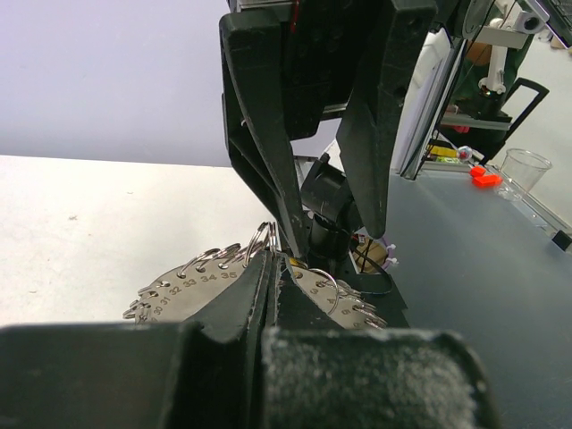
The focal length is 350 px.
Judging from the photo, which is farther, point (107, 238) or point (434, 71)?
point (434, 71)

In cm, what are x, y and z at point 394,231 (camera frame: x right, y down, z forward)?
(19.4, 2.3, 61.9)

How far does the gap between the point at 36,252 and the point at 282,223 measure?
1.415 ft

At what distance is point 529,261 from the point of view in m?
0.602

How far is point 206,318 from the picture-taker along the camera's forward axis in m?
0.079

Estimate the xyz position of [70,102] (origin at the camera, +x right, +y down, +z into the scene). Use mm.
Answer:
(-401, -218, 652)

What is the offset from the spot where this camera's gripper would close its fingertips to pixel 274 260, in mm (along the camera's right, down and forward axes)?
(2, -2, -20)

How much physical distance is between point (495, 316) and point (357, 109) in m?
0.437

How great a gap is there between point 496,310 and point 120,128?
0.727 m

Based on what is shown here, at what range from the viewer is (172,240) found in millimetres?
523

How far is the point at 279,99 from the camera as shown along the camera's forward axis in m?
0.160

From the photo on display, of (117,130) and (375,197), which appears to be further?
(117,130)

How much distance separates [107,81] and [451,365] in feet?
2.445

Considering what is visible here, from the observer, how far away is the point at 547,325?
1.595 feet

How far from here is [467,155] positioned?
0.950m

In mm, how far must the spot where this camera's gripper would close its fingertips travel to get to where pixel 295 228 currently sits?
40

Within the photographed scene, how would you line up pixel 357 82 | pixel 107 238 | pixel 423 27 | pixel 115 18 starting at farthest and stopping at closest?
1. pixel 115 18
2. pixel 107 238
3. pixel 357 82
4. pixel 423 27

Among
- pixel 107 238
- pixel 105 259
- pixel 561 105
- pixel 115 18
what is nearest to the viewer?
pixel 105 259

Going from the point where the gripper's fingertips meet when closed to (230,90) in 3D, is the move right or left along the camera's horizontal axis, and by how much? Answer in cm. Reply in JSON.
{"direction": "left", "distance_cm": 2.1}

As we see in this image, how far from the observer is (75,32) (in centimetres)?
58.9

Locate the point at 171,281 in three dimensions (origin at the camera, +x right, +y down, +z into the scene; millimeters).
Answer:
(-54, 30, 169)

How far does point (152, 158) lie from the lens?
2.416 ft

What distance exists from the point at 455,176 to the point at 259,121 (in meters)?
0.788

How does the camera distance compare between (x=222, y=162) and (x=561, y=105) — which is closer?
(x=222, y=162)

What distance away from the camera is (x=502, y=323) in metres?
0.479

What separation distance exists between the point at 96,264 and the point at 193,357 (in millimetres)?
492

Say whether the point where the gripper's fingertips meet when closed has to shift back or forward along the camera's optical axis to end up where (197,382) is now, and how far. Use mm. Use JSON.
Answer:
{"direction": "back", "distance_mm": 107}
